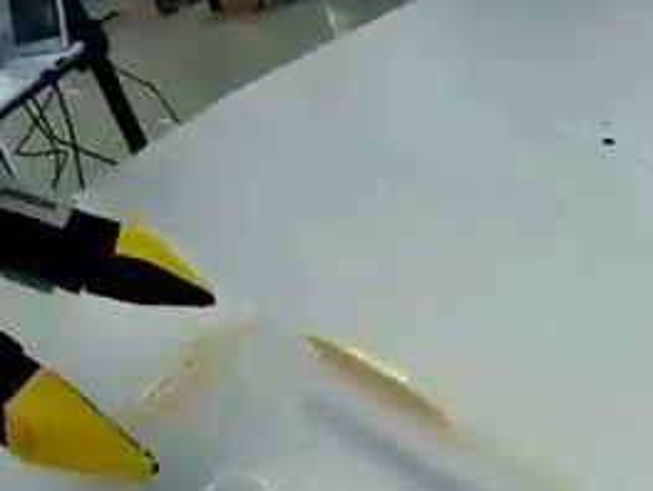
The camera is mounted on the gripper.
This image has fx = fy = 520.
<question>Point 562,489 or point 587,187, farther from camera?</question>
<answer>Point 587,187 sits farther back.</answer>
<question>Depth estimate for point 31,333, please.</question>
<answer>0.390 meters, roughly.</answer>
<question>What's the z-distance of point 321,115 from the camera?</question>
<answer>Estimated at 0.558 meters.</answer>
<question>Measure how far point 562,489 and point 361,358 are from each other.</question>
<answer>That's roughly 0.132 meters.</answer>
